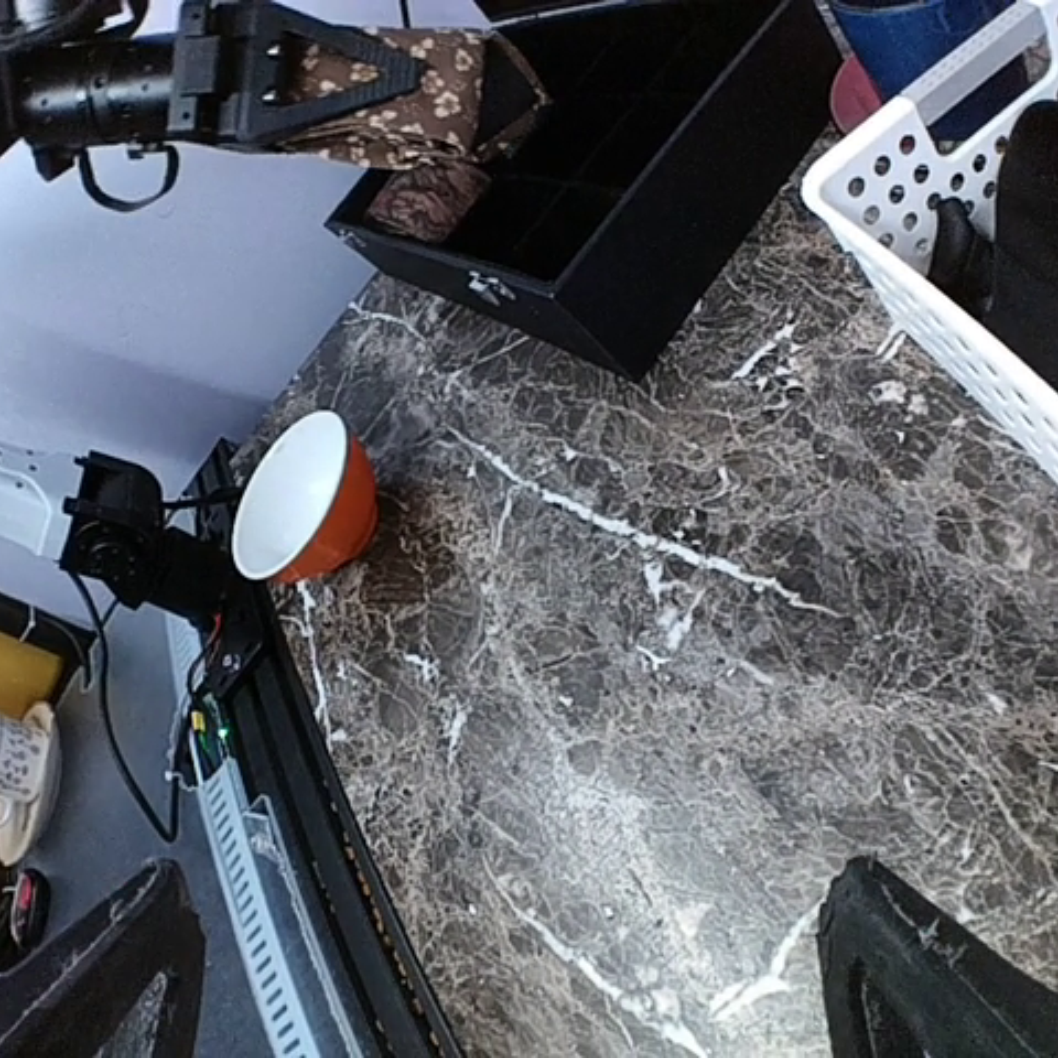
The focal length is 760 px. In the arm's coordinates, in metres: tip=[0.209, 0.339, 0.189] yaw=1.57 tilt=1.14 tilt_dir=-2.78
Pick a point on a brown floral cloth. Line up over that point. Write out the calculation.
Brown floral cloth: at (428, 126)
Spot straight below the gripper: (842, 914)
Gap right in the image: about -0.055 m
Gap up in the image: about 0.300 m
Image right, in the arm's axes = (cos(yaw), sin(yaw)) = (cos(1.57), sin(1.57)) = (0.001, 1.000)
Image up, in the arm's axes = (-sin(yaw), cos(yaw)) = (-1.000, 0.001)
Move = gap right * image right + gap up * image up = -0.055 * (0.001, 1.000) + 0.300 * (-1.000, 0.001) = (-0.300, -0.055) m
Goal = tip + move = (0.209, 0.339) + (-0.300, -0.055) = (-0.091, 0.284) m
Length of the move = sqrt((-0.300)^2 + (-0.055)^2) = 0.305 m
Lined up before the move (within 0.02 m)? 0.305 >= 0.02, so no
